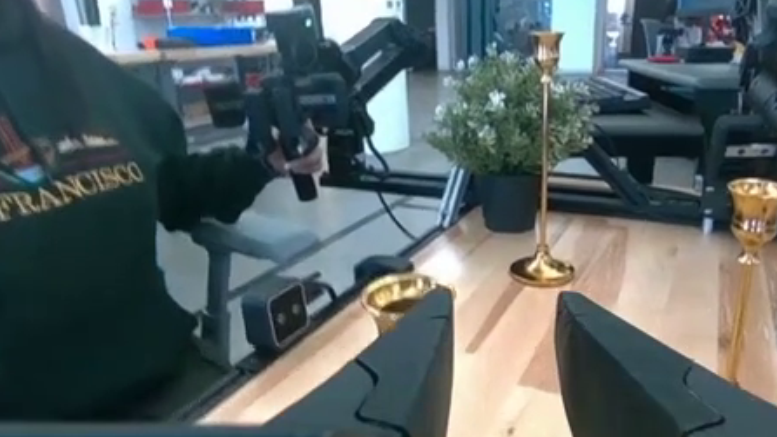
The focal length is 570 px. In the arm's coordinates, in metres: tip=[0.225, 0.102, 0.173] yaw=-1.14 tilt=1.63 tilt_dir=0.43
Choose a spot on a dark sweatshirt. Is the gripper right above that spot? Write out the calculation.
Dark sweatshirt: at (14, 249)
Going straight down, the gripper lands: below the image
Error right in the image ≈ -0.331 m
Error up in the image ≈ 0.283 m
Image right, in the arm's axes = (cos(yaw), sin(yaw)) = (cos(-1.14), sin(-1.14)) = (0.418, -0.909)
Image up, in the arm's axes = (-sin(yaw), cos(yaw)) = (0.909, 0.418)
Move = error right × image right + error up × image up = -0.331 × (0.418, -0.909) + 0.283 × (0.909, 0.418) = (0.119, 0.419) m
Goal = tip + move = (0.225, 0.102) + (0.119, 0.419) = (0.344, 0.521) m
Distance to move = √(0.119² + 0.419²) = 0.436 m
Lined up (within 0.02 m)? 0.436 ≥ 0.02, so no
